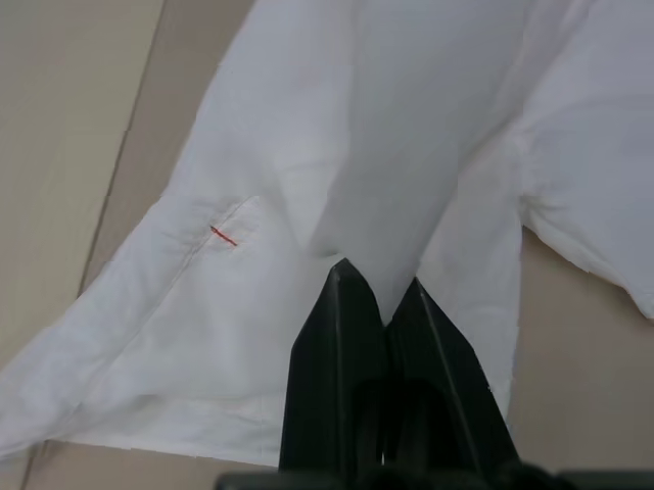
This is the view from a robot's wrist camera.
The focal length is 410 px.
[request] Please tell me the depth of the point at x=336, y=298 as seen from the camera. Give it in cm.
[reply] Around 7.0 cm.
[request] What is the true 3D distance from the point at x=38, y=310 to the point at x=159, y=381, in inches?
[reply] It comes to 3.9 in.
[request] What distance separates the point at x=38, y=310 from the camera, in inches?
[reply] The point at x=38, y=310 sits about 7.7 in away.
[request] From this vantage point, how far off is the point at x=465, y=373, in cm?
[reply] About 6.3 cm from the camera.
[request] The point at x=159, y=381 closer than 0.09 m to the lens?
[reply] no
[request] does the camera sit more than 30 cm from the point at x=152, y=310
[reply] no
